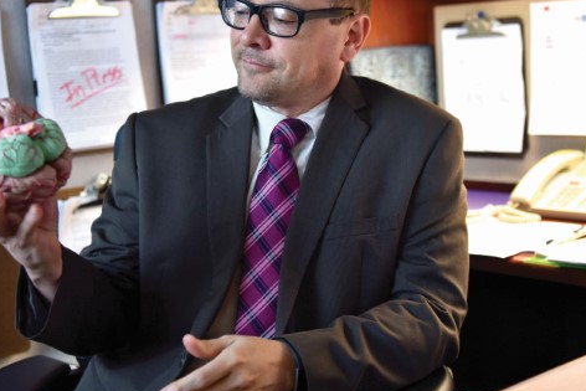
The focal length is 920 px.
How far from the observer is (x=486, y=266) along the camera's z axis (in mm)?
1728

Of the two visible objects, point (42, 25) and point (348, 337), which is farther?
point (42, 25)

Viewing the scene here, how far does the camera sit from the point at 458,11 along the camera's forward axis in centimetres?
233

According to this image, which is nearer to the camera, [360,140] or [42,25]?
[360,140]

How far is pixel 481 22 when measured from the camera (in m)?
2.27

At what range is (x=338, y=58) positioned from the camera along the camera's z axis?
5.02ft

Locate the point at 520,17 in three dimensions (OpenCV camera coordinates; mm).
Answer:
(553, -431, 2206)

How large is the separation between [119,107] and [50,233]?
85cm

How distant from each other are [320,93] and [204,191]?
0.26 metres

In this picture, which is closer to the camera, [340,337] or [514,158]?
[340,337]

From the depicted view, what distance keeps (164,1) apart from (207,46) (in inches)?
5.9

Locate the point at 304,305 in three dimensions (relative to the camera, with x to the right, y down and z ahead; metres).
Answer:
(0.02, 0.17, 1.40)

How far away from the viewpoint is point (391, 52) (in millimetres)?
2357

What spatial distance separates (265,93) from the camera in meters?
1.45

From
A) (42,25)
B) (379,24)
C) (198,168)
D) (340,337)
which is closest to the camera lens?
(340,337)

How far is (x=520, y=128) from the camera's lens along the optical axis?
2.24 metres

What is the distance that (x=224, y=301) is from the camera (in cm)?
141

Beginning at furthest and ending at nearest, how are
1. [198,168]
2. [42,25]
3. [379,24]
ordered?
[379,24], [42,25], [198,168]

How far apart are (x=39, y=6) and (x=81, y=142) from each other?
0.30 meters

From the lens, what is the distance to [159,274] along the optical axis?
1.43 metres

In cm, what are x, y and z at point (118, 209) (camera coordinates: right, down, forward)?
(-28, 2, 150)

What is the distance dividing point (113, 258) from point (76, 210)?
600 mm

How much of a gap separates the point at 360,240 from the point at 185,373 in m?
0.33
